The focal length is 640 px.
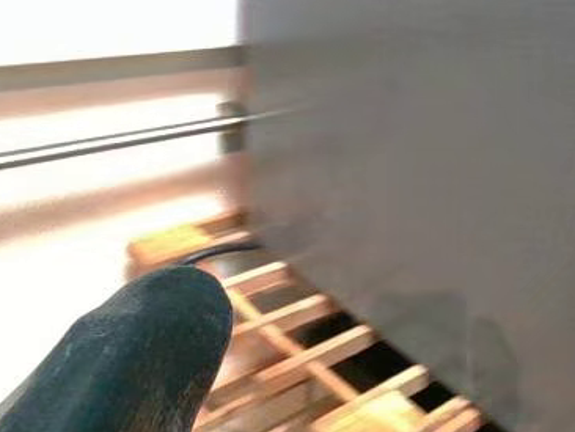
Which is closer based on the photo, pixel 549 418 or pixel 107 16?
pixel 549 418

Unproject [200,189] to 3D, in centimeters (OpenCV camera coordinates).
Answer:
(-6.2, -1.9, 47.8)

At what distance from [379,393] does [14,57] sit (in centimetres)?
26.4

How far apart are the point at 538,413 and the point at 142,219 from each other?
298mm

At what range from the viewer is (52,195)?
1.375 ft

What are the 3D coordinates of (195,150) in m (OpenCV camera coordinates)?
(-0.062, -0.045, 0.460)

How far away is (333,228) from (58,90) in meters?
0.179

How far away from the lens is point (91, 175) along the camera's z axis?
0.427 m

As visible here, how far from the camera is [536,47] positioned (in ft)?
0.776

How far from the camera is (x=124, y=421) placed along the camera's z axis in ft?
0.220

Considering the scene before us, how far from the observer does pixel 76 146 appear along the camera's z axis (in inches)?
15.83

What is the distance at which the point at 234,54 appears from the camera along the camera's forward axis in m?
0.439

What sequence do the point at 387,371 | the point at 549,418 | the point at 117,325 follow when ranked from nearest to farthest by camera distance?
1. the point at 117,325
2. the point at 549,418
3. the point at 387,371

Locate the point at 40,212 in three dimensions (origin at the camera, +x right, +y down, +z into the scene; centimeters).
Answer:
(-15.2, -0.1, 42.0)

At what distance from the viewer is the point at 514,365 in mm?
283

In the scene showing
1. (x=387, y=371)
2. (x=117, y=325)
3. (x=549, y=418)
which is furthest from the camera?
(x=387, y=371)

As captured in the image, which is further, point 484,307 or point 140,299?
point 484,307

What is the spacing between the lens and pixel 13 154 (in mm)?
384

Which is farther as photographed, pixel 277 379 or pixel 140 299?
pixel 277 379

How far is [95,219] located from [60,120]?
0.241ft

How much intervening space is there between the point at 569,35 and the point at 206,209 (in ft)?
1.039

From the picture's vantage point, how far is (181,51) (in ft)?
1.383

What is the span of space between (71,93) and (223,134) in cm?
10.6
